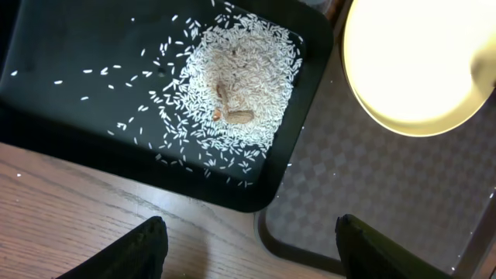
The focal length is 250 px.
Compared with the fingertips, the black tray seen at [73, 36] sits off to the side by 15 cm to the left.
In the gripper's frame, the yellow plate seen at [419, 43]'s up/down displacement from the approach line is 5 cm up.
To be level with the black tray seen at [73, 36], the gripper must still advance 16 cm.
Going by the hand-eye camera, the hand must shift toward the black tray seen at [73, 36] up.
Moving straight along its axis, the tool tip reaches the level of the yellow plate after 21 cm.
The off-center distance of the yellow plate from the gripper centerline is 18 cm to the right.
